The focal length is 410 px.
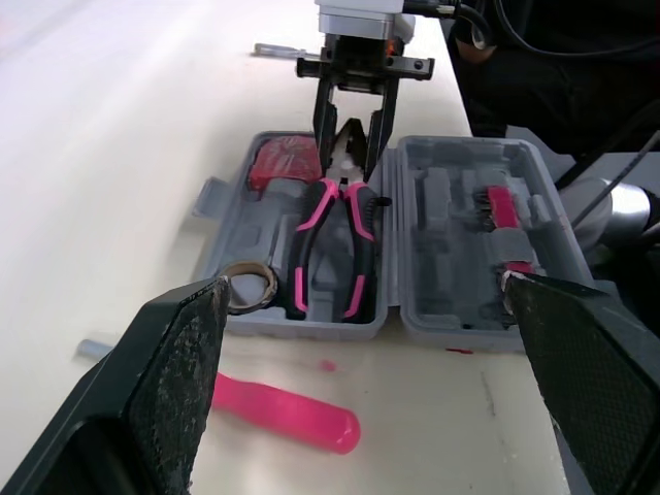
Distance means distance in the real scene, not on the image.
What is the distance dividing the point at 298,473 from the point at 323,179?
7.05 inches

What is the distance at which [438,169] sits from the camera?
0.322 meters

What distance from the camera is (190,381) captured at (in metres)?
0.074

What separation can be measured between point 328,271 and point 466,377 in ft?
0.334

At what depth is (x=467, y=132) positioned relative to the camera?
373mm

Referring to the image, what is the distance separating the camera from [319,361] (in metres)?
0.229

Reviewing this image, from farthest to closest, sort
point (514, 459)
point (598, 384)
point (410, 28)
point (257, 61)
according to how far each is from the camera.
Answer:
1. point (257, 61)
2. point (410, 28)
3. point (514, 459)
4. point (598, 384)

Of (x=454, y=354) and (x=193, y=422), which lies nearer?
(x=193, y=422)

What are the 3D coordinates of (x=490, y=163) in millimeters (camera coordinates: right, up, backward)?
(130, 71, -341)

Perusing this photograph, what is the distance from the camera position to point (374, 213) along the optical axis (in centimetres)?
28.3

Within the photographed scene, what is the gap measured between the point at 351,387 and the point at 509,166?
227mm

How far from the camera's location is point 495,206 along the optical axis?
0.943 ft

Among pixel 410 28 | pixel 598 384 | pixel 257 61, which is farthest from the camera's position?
pixel 257 61

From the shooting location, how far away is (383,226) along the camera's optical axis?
0.906 ft

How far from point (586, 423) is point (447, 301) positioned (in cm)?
17.7

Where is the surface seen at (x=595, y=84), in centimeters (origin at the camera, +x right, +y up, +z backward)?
(52.3, 33.0, -81.5)

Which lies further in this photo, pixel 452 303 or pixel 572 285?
pixel 452 303

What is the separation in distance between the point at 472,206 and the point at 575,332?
0.778 feet

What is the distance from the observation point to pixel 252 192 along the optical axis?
0.314 m

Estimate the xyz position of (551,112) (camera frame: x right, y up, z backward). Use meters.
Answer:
(0.454, 0.284, -0.853)

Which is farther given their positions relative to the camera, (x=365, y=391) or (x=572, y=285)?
(x=365, y=391)

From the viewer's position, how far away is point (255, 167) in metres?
0.327

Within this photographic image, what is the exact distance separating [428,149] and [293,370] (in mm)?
217
